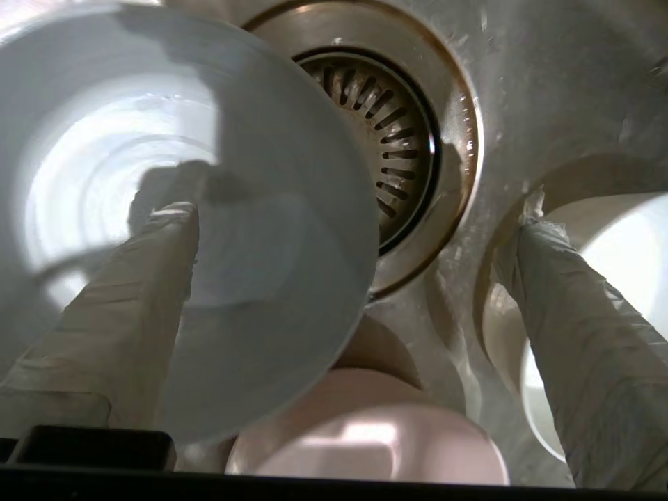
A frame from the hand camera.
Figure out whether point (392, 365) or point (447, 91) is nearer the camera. point (447, 91)
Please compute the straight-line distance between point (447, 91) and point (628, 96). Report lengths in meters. 0.095
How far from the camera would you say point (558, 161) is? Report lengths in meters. 0.215
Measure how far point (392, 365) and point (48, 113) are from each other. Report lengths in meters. 0.175
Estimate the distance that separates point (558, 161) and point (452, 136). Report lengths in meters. 0.059
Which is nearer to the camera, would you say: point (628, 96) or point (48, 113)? point (48, 113)
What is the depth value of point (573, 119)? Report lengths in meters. 0.211
